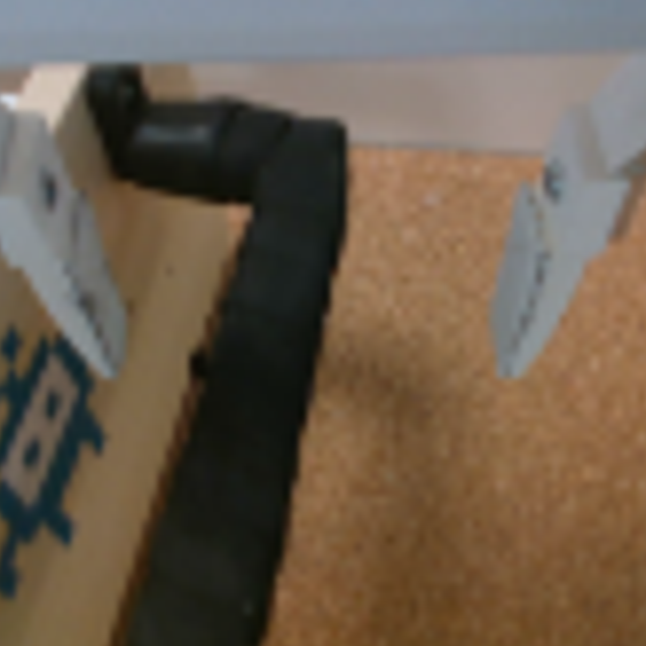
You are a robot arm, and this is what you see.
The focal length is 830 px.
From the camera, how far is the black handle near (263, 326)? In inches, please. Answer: Approximately 8.3 in.
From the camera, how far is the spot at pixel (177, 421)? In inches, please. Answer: Approximately 14.4 in.
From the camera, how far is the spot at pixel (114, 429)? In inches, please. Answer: Approximately 11.7 in.
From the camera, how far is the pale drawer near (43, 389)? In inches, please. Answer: Approximately 9.6 in.
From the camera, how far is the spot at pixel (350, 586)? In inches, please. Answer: Approximately 13.2 in.
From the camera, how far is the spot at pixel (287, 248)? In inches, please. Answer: Approximately 8.9 in.
